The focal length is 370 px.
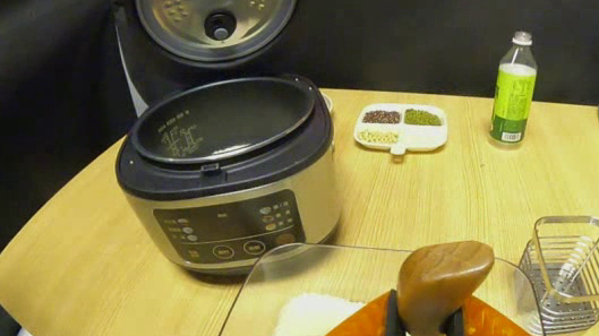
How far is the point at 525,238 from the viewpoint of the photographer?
35.9cm

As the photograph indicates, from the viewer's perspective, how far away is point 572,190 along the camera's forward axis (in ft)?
1.318

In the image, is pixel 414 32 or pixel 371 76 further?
pixel 371 76

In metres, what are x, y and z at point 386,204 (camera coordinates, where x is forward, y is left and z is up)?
(0.467, -0.114, -0.055)

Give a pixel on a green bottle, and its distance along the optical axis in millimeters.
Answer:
[512,91], 466 millimeters

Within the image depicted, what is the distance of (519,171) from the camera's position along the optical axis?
1.548 feet

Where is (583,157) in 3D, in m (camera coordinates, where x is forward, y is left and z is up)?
(0.460, -0.463, 0.010)

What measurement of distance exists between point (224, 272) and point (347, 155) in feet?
1.014

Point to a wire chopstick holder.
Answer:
[578, 274]

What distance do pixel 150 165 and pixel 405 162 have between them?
0.378 meters

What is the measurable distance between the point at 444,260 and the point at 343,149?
0.503 meters

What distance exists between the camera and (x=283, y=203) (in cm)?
31.8

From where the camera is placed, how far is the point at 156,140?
420 mm

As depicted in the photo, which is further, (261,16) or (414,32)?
(414,32)

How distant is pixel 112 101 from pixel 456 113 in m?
1.101

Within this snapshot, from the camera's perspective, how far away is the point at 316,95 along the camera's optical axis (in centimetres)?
39.1

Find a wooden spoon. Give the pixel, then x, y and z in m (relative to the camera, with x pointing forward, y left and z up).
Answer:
(444, 273), at (0.104, -0.044, -0.039)

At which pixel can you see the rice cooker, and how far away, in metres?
(227, 177), 0.303 metres

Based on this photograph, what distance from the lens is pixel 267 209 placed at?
0.316m

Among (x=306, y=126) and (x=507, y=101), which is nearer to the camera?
(x=306, y=126)

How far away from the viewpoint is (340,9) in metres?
0.725
